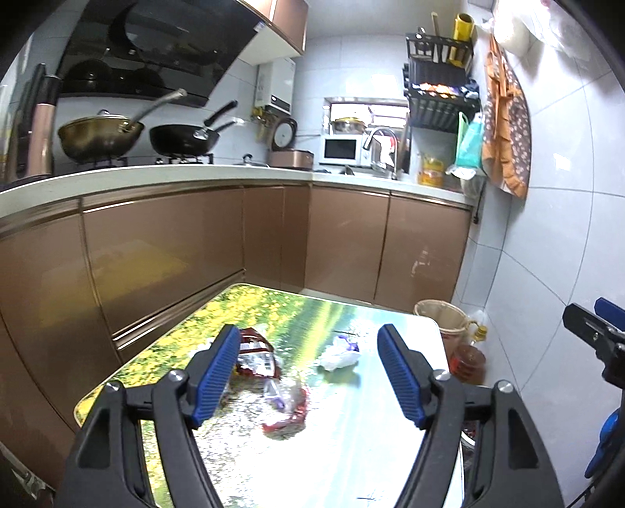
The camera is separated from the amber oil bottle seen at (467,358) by 72.2cm.
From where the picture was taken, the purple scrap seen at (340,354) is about 37.6cm away.
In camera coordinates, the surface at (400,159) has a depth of 152.8cm.
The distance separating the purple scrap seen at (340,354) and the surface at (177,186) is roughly 54.9cm.
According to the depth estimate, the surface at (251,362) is 35.0cm from the camera.
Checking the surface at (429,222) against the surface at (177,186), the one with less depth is the surface at (177,186).
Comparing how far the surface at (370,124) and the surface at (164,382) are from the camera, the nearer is the surface at (164,382).
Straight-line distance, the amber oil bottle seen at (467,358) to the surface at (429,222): 69.3cm.
